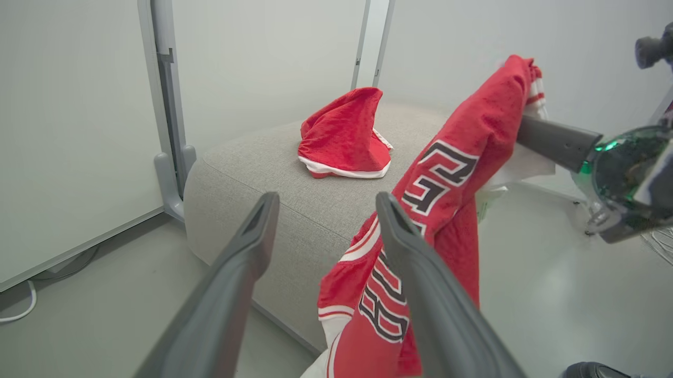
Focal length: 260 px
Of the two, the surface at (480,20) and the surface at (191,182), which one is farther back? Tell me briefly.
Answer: My answer is the surface at (480,20).
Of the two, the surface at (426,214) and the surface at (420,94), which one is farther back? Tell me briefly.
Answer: My answer is the surface at (420,94).
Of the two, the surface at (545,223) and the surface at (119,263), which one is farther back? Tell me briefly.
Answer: My answer is the surface at (545,223).
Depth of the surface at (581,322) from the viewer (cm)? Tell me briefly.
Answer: Depth: 69.8 cm.
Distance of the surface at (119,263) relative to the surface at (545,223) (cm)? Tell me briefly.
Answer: Best guess: 160.8 cm.
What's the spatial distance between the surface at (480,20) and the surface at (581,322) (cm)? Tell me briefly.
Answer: It's about 118.3 cm.
